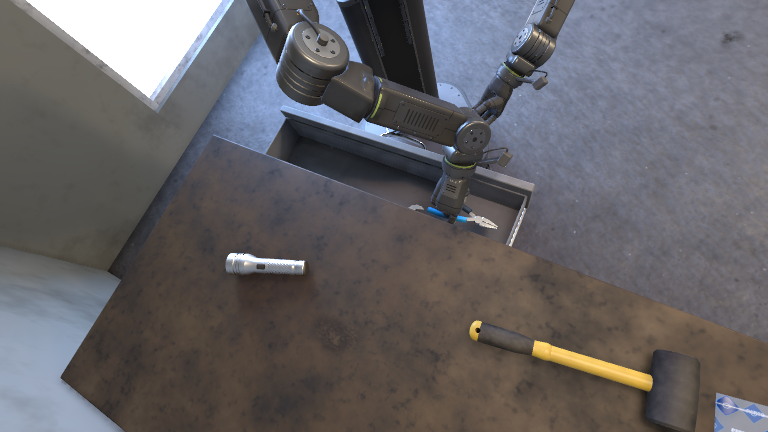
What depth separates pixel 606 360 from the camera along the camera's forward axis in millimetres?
618

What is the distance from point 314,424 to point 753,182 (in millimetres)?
1736

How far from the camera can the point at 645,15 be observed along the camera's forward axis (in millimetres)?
1791

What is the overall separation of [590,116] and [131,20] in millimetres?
2062

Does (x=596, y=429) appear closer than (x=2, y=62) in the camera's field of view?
Yes

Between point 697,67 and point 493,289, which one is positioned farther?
point 697,67

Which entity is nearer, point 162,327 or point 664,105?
point 162,327

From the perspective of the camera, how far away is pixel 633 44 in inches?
69.12

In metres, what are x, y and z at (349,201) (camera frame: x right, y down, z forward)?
(-0.071, -0.030, 0.818)

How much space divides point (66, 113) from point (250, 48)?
1.037 m

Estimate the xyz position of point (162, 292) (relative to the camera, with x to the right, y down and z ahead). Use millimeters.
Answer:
(-475, 164, 849)

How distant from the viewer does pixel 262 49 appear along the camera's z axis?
2.288 metres

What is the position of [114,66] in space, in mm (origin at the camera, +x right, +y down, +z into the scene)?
(-1209, -671, 1777)

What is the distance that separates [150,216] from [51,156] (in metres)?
0.530

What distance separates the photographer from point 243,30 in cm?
222.8

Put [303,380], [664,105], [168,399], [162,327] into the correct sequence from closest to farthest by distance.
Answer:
[303,380] < [168,399] < [162,327] < [664,105]

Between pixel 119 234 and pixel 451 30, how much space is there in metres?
1.970

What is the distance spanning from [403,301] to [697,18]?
1.953 meters

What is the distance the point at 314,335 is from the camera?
739 millimetres

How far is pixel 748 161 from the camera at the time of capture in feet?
4.868

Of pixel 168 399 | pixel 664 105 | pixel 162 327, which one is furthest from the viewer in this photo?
pixel 664 105

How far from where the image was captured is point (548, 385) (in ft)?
2.049

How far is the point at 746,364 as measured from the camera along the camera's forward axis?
0.576 meters
